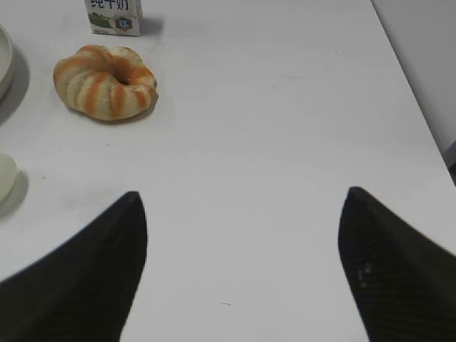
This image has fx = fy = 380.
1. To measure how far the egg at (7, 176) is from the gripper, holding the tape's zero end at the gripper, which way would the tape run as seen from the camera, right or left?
left
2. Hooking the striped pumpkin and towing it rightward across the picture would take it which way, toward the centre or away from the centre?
toward the centre
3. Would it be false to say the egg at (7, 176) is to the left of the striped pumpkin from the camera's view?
no
